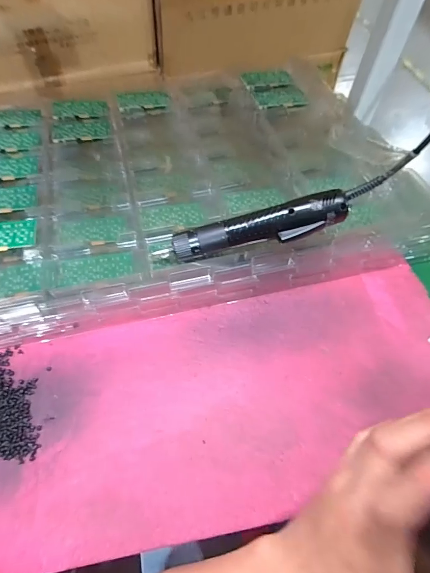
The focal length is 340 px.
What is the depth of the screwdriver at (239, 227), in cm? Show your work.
Opposite edges: (155, 256), (348, 201)
Real size parallel to the image plane ≈ 23.2 cm
Size in pixels = √((348 - 155)² + (256 - 201)²) = 201 px
Depth = focal length · real size / size in pixels = 340 · 23.2 / 201 = 39.2 cm
